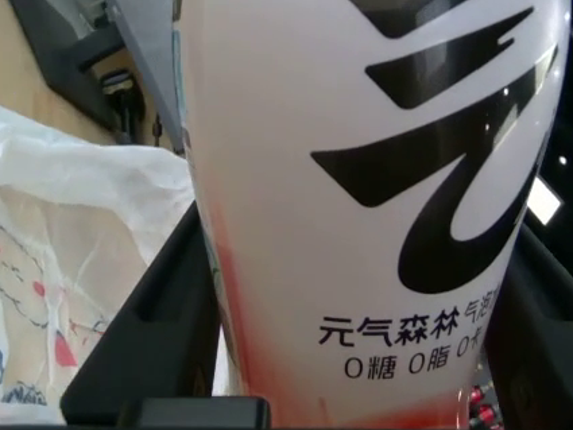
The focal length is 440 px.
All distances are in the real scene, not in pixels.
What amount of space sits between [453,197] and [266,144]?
1.14 inches

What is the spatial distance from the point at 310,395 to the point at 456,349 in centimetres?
2.9

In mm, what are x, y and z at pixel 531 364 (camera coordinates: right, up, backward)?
(43, -26, -75)

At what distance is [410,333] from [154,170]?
0.396 m

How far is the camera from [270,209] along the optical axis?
0.067 m

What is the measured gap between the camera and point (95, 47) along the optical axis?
2.314 ft

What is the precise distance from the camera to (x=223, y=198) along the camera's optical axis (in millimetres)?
71

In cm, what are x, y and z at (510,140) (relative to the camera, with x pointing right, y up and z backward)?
(3.3, 1.1, -6.4)

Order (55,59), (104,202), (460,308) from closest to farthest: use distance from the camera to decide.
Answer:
(460,308)
(104,202)
(55,59)

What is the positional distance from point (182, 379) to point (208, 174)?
3.3 cm

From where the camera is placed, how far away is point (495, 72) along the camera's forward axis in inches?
2.29

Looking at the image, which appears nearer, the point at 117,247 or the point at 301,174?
the point at 301,174

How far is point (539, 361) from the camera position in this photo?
72 mm

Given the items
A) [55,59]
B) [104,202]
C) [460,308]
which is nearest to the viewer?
[460,308]

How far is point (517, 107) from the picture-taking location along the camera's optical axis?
6.2 centimetres

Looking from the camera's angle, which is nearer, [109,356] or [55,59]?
[109,356]

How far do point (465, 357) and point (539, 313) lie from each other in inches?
0.67

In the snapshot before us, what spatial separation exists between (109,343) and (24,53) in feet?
2.062

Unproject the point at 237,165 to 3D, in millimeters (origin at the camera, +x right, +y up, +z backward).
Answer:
(-7, 7, -66)

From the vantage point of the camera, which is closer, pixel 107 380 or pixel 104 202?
pixel 107 380

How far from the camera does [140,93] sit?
0.831m

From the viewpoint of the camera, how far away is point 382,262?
6.9 cm

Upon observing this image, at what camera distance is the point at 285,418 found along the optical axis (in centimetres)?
9.0
